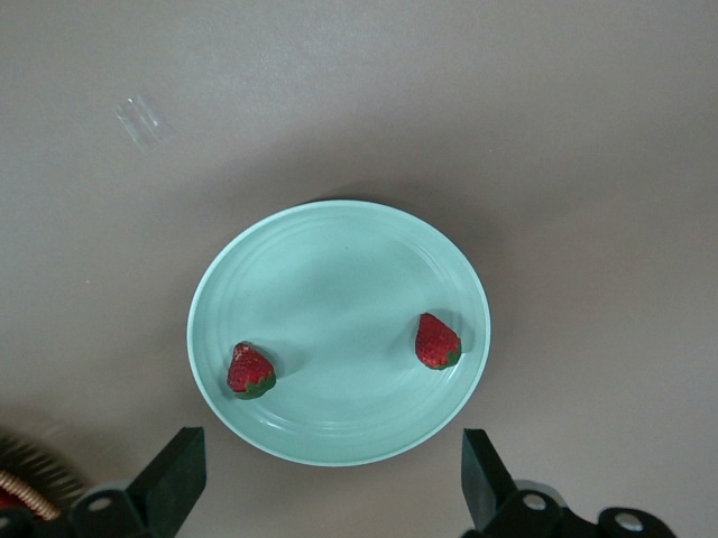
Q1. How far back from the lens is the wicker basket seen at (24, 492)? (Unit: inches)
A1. 11.5 inches

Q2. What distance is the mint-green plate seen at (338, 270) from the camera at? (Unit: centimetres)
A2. 28.9 centimetres

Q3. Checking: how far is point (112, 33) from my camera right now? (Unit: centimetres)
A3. 23.4 centimetres

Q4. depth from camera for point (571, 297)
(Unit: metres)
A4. 0.317 metres

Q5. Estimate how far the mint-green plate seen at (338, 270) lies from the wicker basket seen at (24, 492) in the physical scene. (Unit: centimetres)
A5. 25.9 centimetres

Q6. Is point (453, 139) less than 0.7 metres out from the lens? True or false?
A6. true

